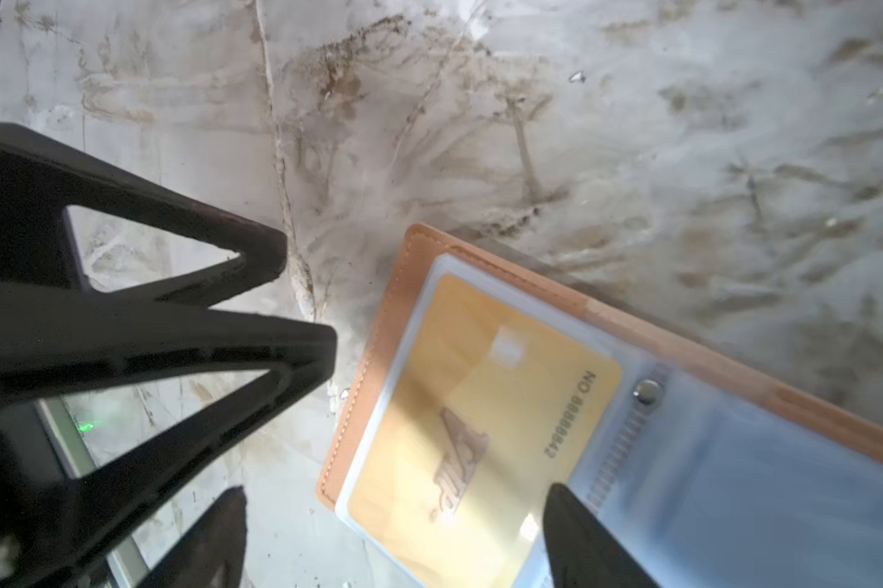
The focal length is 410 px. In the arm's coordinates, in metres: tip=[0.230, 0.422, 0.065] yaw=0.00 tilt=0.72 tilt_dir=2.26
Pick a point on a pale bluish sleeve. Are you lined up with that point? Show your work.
Pale bluish sleeve: pixel (767, 514)
Going straight down, the gripper lands at: (458, 457)
Error right in the image ≈ 0.075 m
Error up in the image ≈ -0.002 m
Image right, in the arm's axes = (cos(yaw), sin(yaw)) = (cos(0.00), sin(0.00)) = (1.000, 0.000)
Image up, in the arm's axes = (-sin(yaw), cos(yaw)) = (0.000, 1.000)
Move = error right × image right + error up × image up = 0.075 × (1.000, 0.000) + (-0.002) × (0.000, 1.000) = (0.075, -0.002) m
Goal = tip + move = (0.230, 0.422) + (0.075, -0.002) = (0.305, 0.420) m
Distance to move = √(0.075² + (-0.002)²) = 0.075 m
Lined up (within 0.02 m)? 0.075 ≥ 0.02, so no
